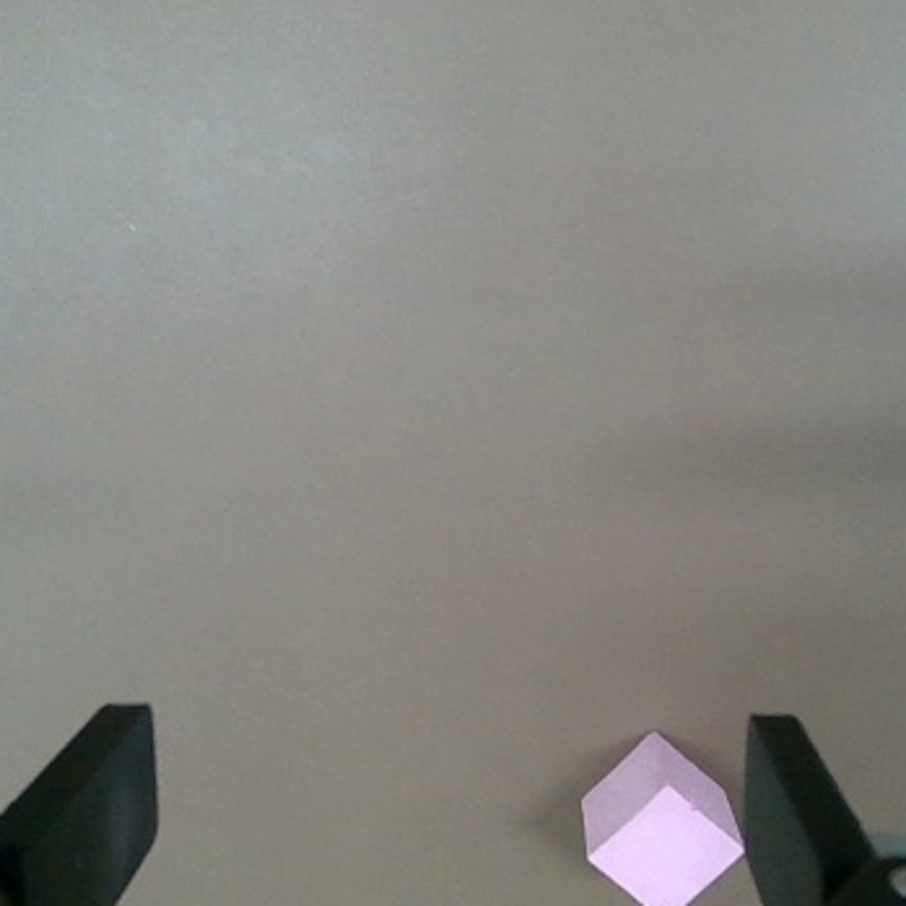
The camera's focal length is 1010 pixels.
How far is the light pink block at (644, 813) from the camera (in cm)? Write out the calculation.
Physical span ≈ 8.0 cm
Edges: (607, 774), (709, 881)
Span in the image = √((709 − 607)² + (881 − 774)²) = 148 px
Distance from the camera = focal length × physical span ÷ span in the image = 1010 × 8.0 ÷ 148 = 54.6 cm
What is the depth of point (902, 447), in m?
0.568
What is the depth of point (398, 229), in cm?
55.2
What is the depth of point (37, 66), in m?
0.540
